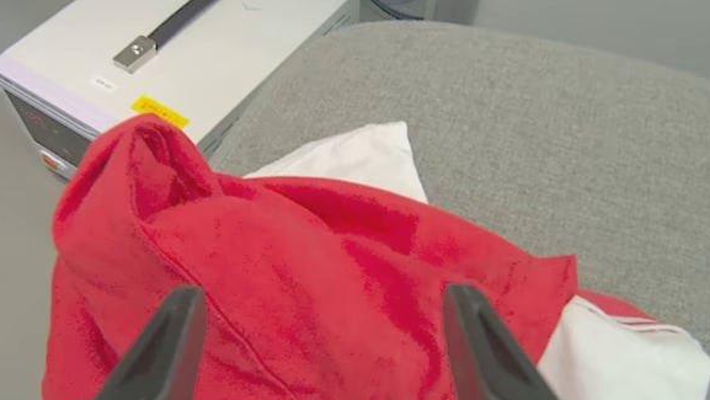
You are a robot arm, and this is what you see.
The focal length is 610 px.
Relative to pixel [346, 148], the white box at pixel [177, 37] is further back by 35 centimeters.
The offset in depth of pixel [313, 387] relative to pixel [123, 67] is -45 centimeters.
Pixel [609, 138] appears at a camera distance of 32 centimeters.
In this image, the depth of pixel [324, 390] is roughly 16 centimeters.
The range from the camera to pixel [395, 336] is 17 centimeters.
